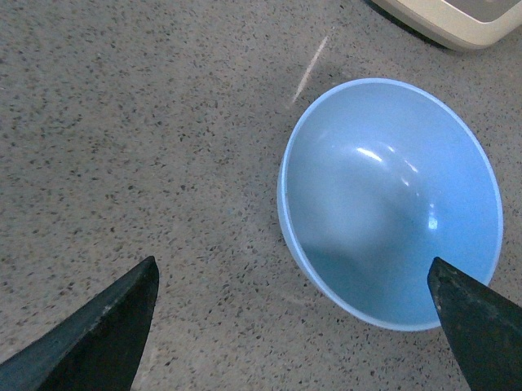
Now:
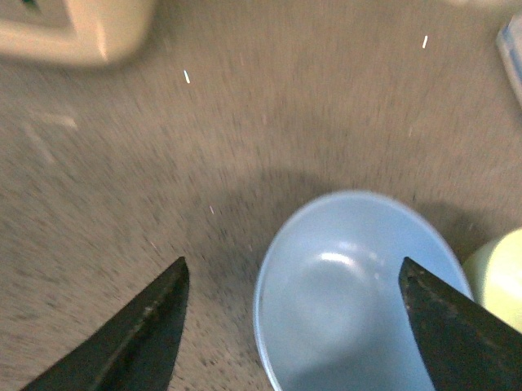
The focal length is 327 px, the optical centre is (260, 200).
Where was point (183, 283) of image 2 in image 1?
on the gripper
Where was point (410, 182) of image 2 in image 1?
out of view
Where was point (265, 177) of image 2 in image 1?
out of view
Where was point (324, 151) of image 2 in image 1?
out of view
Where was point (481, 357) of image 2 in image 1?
on the gripper
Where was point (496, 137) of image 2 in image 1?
out of view
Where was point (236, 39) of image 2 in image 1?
out of view
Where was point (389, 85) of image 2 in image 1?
out of view
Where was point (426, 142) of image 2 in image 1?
out of view
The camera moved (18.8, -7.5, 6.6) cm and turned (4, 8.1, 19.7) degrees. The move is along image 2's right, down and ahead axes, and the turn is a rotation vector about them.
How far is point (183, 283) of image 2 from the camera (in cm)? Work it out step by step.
Same point in image 1: it moves with the camera, so can't triangulate
Estimated depth ≈ 9.4 cm
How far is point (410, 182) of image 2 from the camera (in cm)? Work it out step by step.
Same point in image 1: out of view, so can't triangulate
Estimated depth ≈ 30.7 cm
